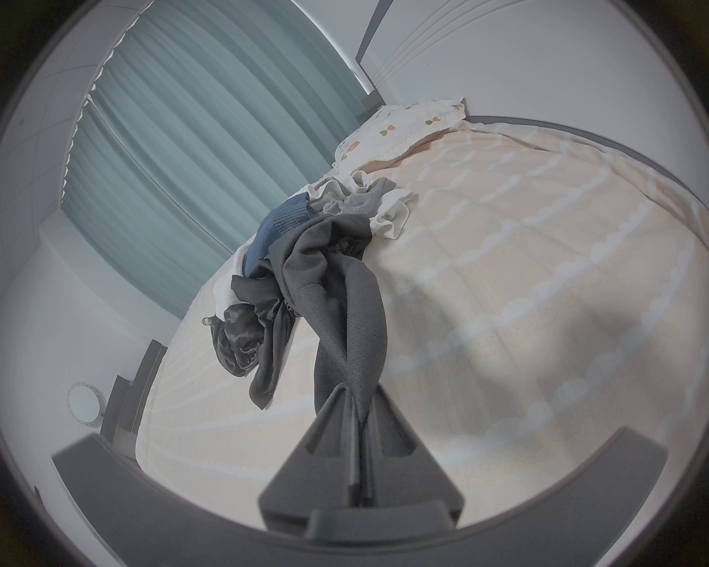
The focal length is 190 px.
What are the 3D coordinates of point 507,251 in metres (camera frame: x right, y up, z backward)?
(0.151, 0.031, -0.155)

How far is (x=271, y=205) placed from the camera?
4.682 ft

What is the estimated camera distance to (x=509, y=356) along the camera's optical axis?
0.356 ft

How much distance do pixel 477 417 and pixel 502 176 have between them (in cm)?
30.9

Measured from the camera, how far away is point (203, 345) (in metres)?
0.513

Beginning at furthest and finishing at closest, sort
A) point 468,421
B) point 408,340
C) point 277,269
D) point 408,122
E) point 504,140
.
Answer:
point 408,122, point 504,140, point 277,269, point 408,340, point 468,421

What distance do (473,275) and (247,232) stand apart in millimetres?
1806

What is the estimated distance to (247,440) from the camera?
19.2 cm

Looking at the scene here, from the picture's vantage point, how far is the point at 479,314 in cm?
14.1

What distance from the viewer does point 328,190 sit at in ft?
1.114

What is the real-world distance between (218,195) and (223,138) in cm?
46.5

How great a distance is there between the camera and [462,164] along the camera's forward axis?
28.9 cm

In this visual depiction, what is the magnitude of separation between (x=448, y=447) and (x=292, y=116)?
164.0 cm

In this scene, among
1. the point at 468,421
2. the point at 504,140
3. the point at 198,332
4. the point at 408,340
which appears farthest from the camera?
the point at 198,332

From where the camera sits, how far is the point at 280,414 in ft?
0.641

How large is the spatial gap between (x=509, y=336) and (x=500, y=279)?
55 mm

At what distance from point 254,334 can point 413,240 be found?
0.933 feet

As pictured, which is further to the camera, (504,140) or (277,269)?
(504,140)

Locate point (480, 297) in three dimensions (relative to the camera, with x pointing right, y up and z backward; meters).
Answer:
(0.111, -0.012, -0.149)

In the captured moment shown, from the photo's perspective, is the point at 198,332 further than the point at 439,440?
Yes

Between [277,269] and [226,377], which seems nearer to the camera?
[277,269]

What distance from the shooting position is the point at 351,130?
114.9 cm

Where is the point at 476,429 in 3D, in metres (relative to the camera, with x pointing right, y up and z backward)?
(0.081, -0.096, -0.094)
